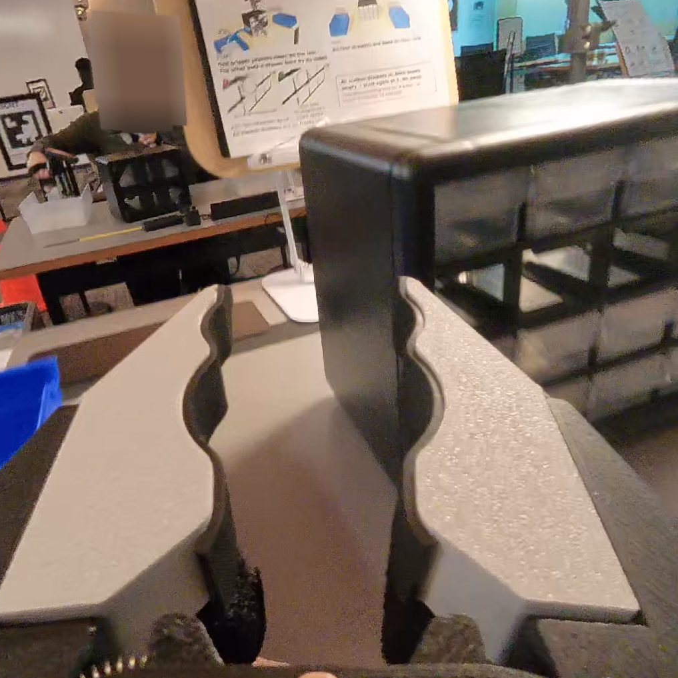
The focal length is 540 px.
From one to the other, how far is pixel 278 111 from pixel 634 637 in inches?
24.86

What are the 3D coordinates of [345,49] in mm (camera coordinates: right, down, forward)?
(3, -331, 620)

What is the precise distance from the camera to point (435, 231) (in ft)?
0.817

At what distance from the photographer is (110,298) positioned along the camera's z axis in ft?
9.444

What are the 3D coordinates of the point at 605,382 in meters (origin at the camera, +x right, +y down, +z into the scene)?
(0.166, 0.027, 0.348)

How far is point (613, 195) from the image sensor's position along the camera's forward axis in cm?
29.2

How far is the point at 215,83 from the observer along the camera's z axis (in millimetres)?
581

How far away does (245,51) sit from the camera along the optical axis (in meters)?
0.584

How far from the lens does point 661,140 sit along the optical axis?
27.8 cm

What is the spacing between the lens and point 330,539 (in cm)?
32.4

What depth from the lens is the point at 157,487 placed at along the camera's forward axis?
0.250ft

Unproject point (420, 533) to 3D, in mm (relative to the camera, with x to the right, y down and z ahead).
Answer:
(10, 26, 71)

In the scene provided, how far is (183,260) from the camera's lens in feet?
5.957
